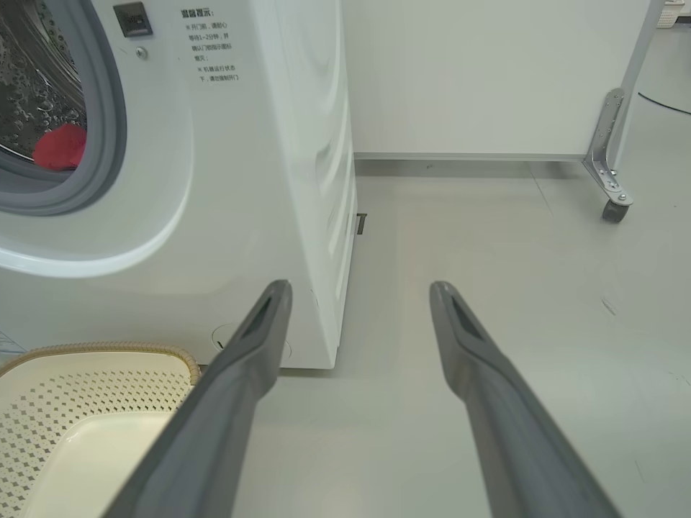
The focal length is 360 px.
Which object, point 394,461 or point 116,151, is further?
point 394,461

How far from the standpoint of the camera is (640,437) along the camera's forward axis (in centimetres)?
42.8

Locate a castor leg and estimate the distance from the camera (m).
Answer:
(612, 209), 0.726 m

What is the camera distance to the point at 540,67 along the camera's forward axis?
0.711m

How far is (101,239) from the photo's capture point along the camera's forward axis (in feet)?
1.263

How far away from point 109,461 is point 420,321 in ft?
1.582

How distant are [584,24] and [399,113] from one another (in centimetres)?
38.4

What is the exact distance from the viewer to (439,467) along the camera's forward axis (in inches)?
16.58

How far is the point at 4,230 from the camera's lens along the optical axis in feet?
1.282

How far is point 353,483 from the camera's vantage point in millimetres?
416

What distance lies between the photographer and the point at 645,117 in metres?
1.126

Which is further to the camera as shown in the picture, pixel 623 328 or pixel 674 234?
pixel 674 234

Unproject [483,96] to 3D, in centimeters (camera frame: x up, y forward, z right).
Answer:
(35.7, 76.5, 30.2)

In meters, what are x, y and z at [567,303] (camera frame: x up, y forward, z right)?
(-0.076, 0.595, 0.378)

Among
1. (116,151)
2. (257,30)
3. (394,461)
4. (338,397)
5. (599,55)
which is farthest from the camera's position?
(599,55)

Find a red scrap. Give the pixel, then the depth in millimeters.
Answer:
(61, 145), 387 millimeters

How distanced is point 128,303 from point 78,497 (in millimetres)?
249

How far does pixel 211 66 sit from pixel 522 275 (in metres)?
0.611

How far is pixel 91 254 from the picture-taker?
0.400m
